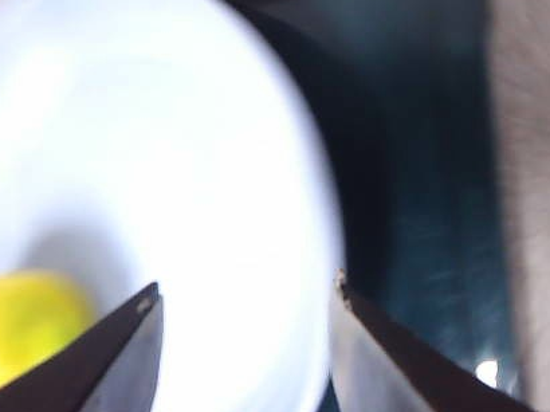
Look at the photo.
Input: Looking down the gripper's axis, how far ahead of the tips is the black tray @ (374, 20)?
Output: About 8.3 centimetres.
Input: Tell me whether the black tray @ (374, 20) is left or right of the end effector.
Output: Going by the photo, right.
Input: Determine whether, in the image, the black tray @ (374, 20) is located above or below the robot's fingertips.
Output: The black tray @ (374, 20) appears above the robot's fingertips in the image.
